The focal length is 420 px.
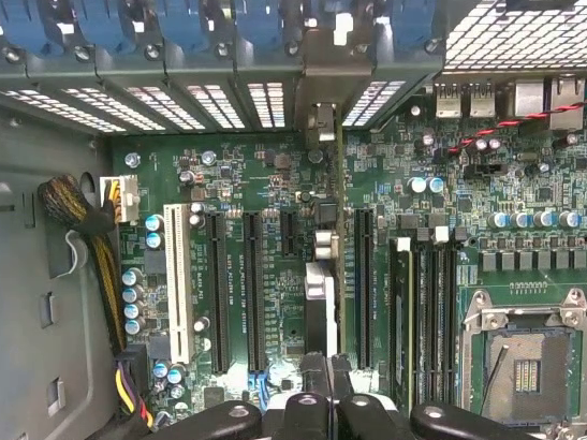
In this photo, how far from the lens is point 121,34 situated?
4.49 inches

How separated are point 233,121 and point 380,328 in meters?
0.139

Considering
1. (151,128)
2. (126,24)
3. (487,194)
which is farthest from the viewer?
(487,194)

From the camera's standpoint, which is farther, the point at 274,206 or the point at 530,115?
the point at 274,206

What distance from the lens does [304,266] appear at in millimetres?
238

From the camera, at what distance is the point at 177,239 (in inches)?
8.83

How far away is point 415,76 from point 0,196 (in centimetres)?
15.0

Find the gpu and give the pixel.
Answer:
[322, 298]

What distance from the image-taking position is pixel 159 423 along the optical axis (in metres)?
0.238

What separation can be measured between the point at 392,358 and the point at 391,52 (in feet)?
0.572

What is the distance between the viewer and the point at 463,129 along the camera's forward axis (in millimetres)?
232

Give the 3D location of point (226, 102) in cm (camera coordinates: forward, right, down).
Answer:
(16.4, -2.5, -4.5)

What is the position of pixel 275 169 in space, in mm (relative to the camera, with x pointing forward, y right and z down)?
(236, -10, -28)

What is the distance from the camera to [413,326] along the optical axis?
23.8 centimetres

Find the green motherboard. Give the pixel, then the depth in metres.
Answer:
[495, 201], 0.237 metres

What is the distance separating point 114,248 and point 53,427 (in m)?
0.091

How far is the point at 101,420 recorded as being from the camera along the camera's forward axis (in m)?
0.220

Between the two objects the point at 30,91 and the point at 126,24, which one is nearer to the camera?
the point at 126,24

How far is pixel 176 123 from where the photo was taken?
0.671 feet
